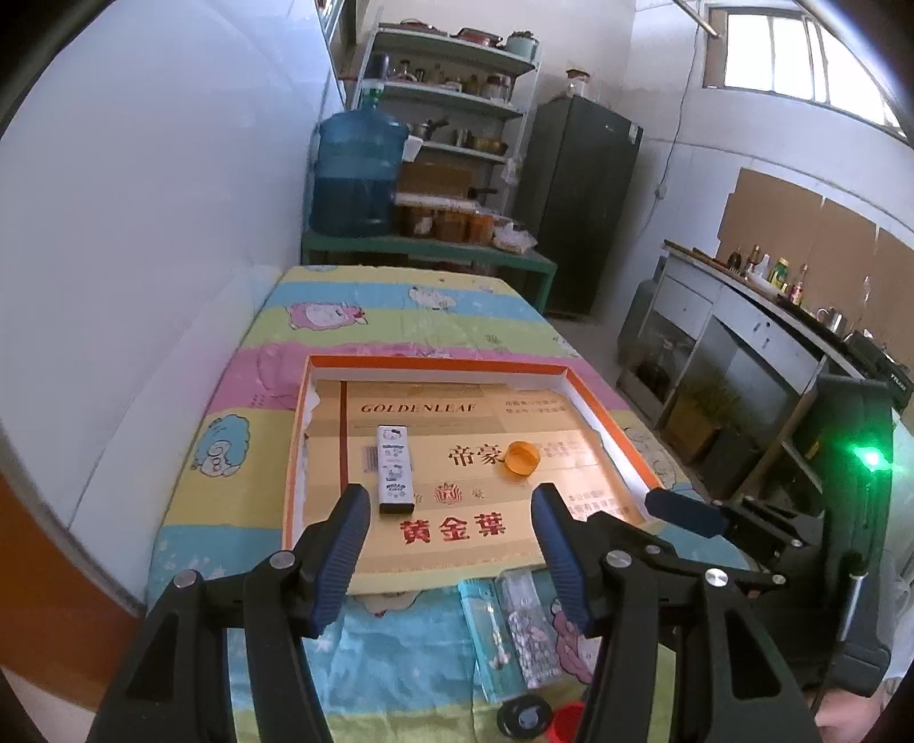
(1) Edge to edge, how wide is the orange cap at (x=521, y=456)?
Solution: I'd estimate 3.2 centimetres.
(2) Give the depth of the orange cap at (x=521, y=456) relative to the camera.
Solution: Maybe 30.1 centimetres.
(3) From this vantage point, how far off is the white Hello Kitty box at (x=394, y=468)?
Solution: 25.6 centimetres.
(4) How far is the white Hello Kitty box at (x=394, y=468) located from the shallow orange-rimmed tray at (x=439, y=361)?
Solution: About 14.6 centimetres, straight-line.
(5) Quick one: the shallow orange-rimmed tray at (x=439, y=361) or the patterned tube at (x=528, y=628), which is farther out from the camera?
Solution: I think the shallow orange-rimmed tray.
